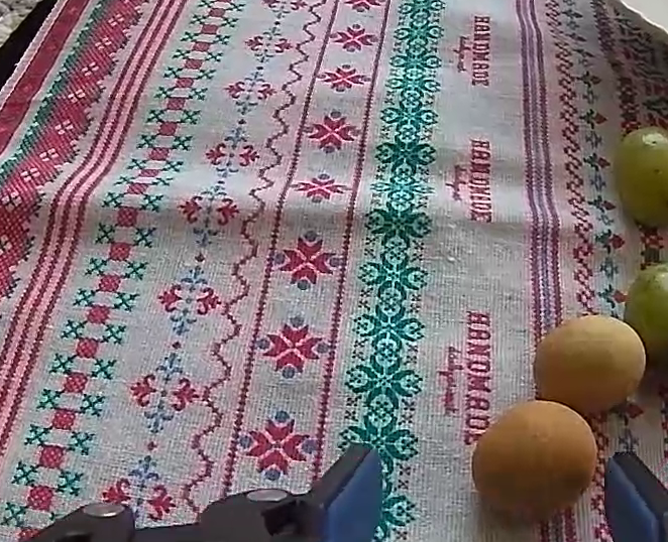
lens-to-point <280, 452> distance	18.0 centimeters
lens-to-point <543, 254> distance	21.4 centimeters
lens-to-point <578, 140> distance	24.5 centimeters
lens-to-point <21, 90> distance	27.2 centimeters
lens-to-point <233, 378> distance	19.3 centimeters
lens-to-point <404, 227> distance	22.0 centimeters
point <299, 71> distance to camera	26.8 centimeters
